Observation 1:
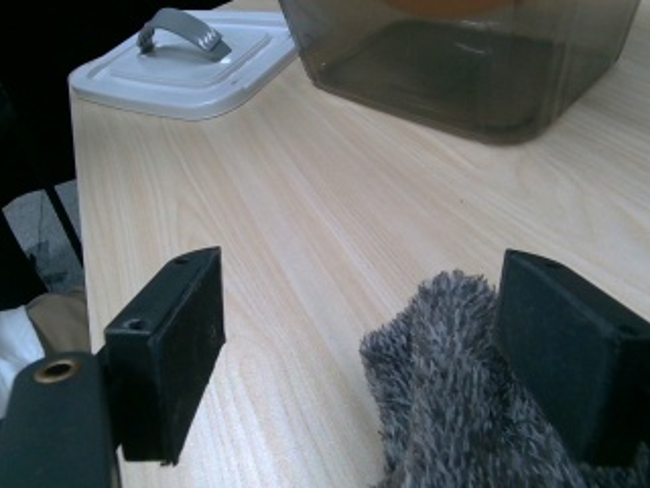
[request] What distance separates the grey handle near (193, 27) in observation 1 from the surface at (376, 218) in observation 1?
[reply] 288 millimeters
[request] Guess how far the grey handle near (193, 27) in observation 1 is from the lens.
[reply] 403 millimeters
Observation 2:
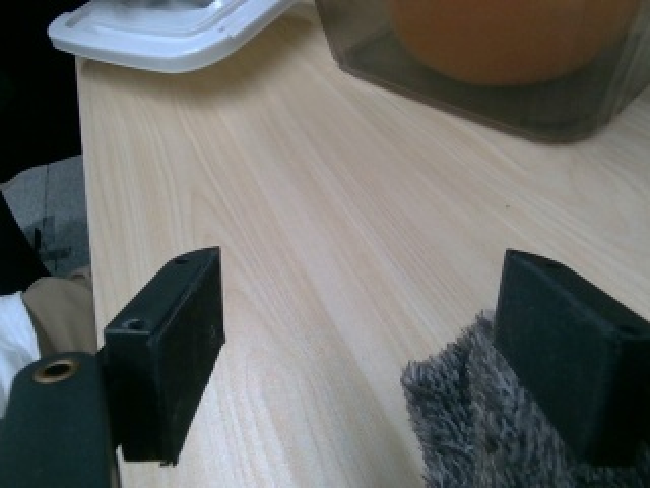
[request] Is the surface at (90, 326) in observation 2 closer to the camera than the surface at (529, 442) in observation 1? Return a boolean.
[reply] False
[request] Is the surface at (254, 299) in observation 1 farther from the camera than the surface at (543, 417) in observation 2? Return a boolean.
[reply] True
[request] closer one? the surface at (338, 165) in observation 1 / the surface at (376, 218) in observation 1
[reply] The surface at (376, 218) in observation 1
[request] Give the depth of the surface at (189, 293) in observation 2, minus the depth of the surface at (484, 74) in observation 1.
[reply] -152 millimeters
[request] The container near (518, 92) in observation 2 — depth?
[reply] 225 millimeters
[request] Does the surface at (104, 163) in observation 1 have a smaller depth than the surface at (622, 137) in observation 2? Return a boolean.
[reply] False
